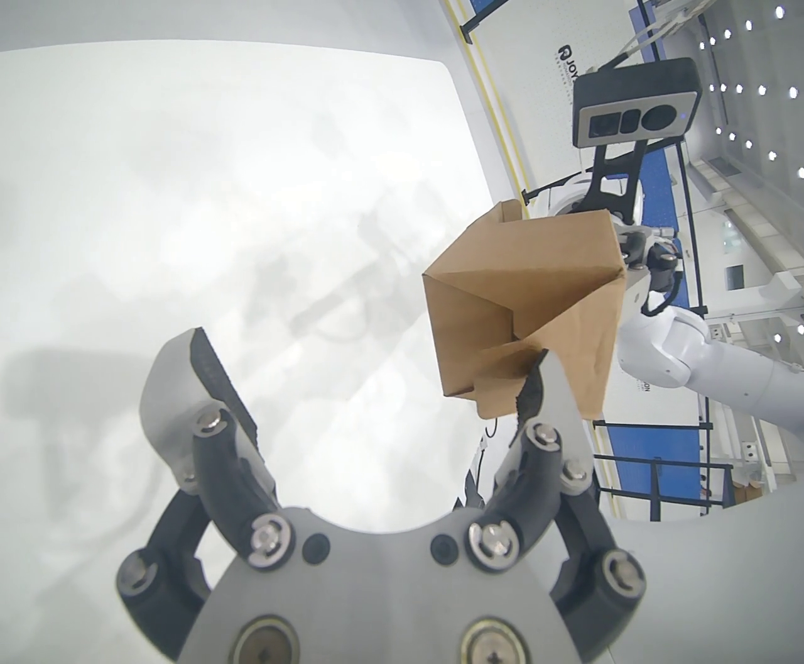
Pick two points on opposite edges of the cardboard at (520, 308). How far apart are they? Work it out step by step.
Physical size ≈ 8.2 cm
Endpoints: (427, 308), (620, 310)
Apparent size = √((620 - 427)² + (310 - 308)²) = 193 px
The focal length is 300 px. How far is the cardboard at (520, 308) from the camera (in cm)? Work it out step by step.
Distance = focal length × physical size / apparent size = 300 × 8.2 / 193 = 12.7 cm
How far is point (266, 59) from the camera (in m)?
0.27
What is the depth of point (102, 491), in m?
0.16
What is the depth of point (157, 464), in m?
0.18
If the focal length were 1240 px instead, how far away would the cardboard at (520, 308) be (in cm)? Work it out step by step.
Distance = focal length × physical size / apparent size = 1240 × 8.2 / 193 = 52.7 cm
